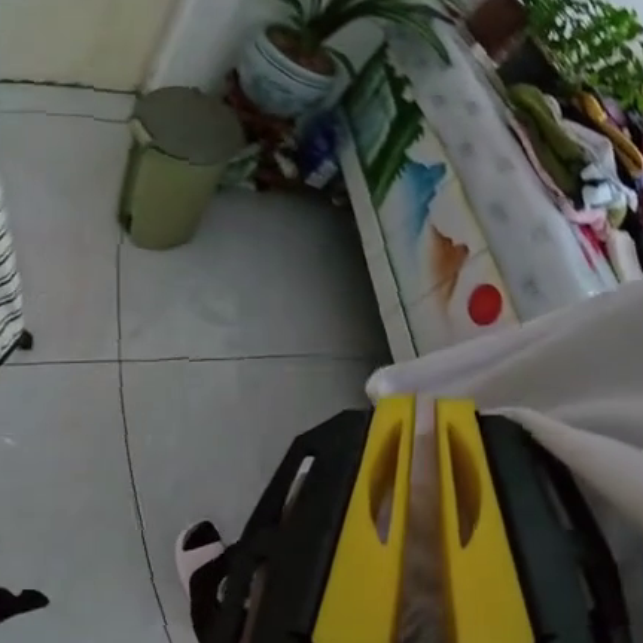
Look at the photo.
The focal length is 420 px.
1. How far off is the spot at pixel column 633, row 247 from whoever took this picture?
around 1.24 m
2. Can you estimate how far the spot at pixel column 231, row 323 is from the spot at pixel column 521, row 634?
around 1.34 m
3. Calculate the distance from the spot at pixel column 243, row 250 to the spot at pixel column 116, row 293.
around 0.46 m
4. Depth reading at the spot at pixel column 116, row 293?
around 1.24 m
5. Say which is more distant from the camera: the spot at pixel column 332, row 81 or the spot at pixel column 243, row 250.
the spot at pixel column 243, row 250
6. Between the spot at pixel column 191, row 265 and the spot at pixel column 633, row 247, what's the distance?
around 1.55 m
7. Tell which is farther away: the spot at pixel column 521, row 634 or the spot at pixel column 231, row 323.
the spot at pixel column 231, row 323
